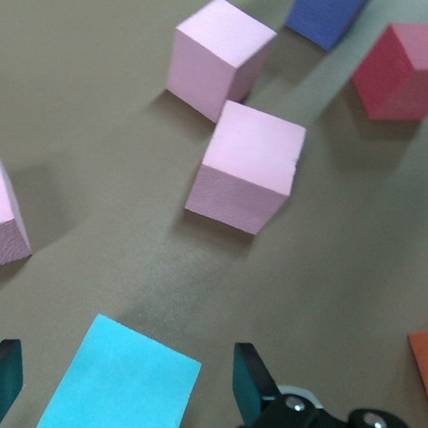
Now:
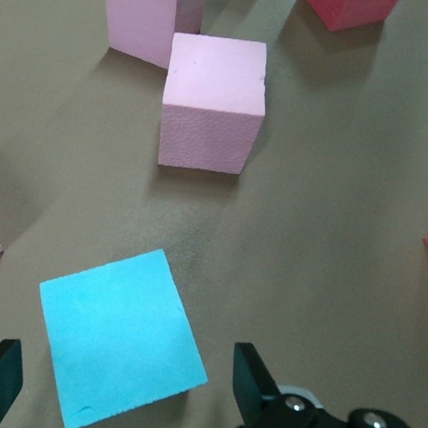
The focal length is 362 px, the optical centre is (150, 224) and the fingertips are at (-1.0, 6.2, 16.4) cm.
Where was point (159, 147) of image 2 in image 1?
[189, 194]
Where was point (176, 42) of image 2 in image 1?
[227, 109]
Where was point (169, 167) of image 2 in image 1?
[194, 213]
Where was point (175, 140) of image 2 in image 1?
[205, 193]
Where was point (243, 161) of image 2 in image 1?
[260, 225]
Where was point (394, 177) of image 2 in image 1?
[395, 270]
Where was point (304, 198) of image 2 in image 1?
[308, 271]
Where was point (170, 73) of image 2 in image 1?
[215, 137]
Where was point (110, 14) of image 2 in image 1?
[174, 63]
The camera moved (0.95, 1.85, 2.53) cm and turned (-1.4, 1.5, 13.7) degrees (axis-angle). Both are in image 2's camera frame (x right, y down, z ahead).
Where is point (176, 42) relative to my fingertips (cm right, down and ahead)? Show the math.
Same point in image 1: (227, 109)
Lens distortion: small
Corrected for the turn = (227, 109) rotated by (1.4, -1.5, -13.7) degrees = (187, 86)
Disparity in y = 86 - 42 = 44 px
Pixels from centre = 86 - 224 = -138 px
Depth = (focal length × move down - pixels from centre × move ahead) / disparity = (362 × 1.85 - (-138) × 2.53) / 44 = (669.7 - (-349.14)) / 44 = 1018.84 / 44 = 23.2 cm
Right of the camera = (x - centre x) × depth / focal length = (176 - 150) × 23.2 / 362 = 1.7 cm
Down from the camera = (y - centre y) × depth / focal length = (42 - 224) × 23.2 / 362 = -11.7 cm
From the fingertips = (right, down, depth) - fingertips = (1.7, -11.7, 23.2) - (-1.0, 6.2, 16.4) = (2.7, -17.9, 6.8) cm
If I closed now, would that point be between the fingertips? no
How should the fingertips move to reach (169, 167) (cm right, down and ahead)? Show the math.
Same point in image 1: (194, 213)
Lens distortion: small
Corrected for the turn = (194, 213) rotated by (1.4, -1.5, -13.7) degrees = (180, 195)
Disparity in y = 195 - 167 = 28 px
Pixels from centre = 195 - 224 = -29 px
Depth = (focal length × move down - pixels from centre × move ahead) / disparity = (362 × 1.85 - (-29) × 2.53) / 28 = (669.7 - (-73.37)) / 28 = 743.07 / 28 = 26.5 cm
Right of the camera = (x - centre x) × depth / focal length = (169 - 150) × 26.5 / 362 = 1.4 cm
Down from the camera = (y - centre y) × depth / focal length = (167 - 224) × 26.5 / 362 = -4.2 cm
From the fingertips = (right, down, depth) - fingertips = (1.4, -4.2, 26.5) - (-1.0, 6.2, 16.4) = (2.4, -10.4, 10.1) cm
If I closed now, would that point be between the fingertips? no
